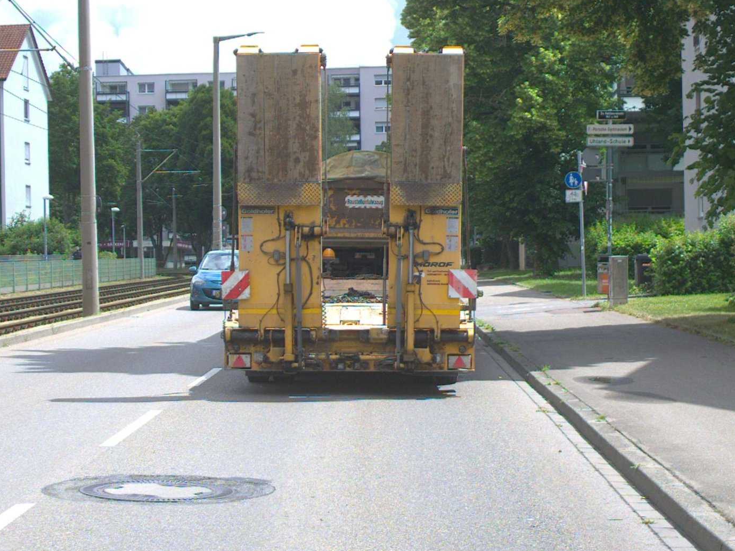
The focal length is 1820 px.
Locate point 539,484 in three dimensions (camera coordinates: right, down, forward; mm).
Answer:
(1091, 1322, 11636)

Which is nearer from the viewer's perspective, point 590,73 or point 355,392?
point 355,392

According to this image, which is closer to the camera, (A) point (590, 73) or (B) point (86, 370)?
(B) point (86, 370)

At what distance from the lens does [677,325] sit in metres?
29.9

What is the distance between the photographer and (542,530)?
10.0 metres

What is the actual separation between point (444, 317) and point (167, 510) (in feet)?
25.5

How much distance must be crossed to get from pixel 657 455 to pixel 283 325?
242 inches

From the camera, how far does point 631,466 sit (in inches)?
502

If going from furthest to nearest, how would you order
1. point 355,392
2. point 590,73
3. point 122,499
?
point 590,73 → point 355,392 → point 122,499

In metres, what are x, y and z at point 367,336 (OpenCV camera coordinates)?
(0.00, 0.60, 18.04)

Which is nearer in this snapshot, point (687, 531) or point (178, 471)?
point (687, 531)

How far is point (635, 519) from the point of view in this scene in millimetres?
10331

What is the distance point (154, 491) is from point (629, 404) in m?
6.20

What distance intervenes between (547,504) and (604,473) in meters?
1.58

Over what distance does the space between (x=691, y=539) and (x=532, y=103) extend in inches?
2406

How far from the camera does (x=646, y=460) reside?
40.6ft

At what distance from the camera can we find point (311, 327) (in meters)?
17.8

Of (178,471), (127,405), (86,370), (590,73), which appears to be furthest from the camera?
(590,73)

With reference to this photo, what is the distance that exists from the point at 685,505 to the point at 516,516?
949 mm

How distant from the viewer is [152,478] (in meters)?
11.9

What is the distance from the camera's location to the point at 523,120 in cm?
7063

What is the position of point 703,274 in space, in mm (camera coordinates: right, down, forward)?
(8317, -17, 45322)

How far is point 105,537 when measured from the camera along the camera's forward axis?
9457 mm
